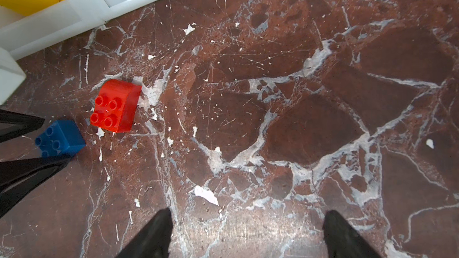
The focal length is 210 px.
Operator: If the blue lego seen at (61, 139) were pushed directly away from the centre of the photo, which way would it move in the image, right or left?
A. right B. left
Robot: B.
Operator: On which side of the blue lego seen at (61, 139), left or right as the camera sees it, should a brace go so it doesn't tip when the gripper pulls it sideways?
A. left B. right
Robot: B.
